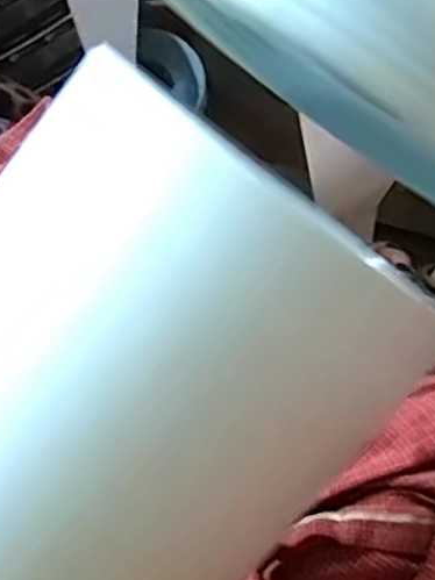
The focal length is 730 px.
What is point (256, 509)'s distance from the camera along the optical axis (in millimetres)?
401

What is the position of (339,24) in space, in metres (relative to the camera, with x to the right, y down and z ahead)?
(0.028, -0.061, 0.165)

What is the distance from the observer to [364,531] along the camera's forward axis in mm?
397

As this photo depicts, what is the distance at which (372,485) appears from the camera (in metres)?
0.402

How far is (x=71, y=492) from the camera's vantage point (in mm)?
369

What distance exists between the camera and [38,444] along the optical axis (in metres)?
0.373

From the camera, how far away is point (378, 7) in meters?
0.165

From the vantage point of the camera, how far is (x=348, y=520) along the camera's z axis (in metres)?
0.400

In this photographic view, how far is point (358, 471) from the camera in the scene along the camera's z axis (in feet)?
1.328

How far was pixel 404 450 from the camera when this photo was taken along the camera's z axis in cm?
40.4

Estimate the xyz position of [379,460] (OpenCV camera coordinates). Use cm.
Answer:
(8.4, 8.7, 40.5)
